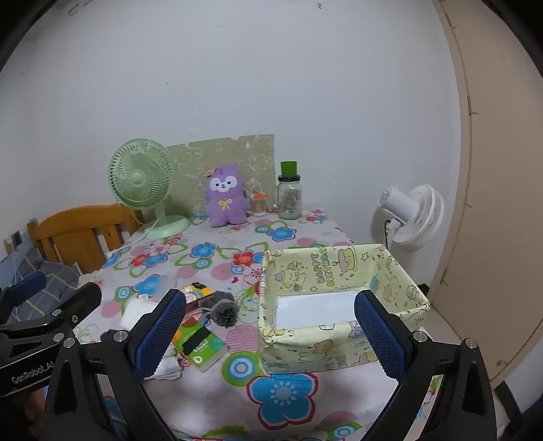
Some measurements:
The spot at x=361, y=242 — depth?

36.8 in.

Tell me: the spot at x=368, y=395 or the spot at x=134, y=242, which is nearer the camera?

The spot at x=368, y=395.

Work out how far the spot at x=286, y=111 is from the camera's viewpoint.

27.5 in.

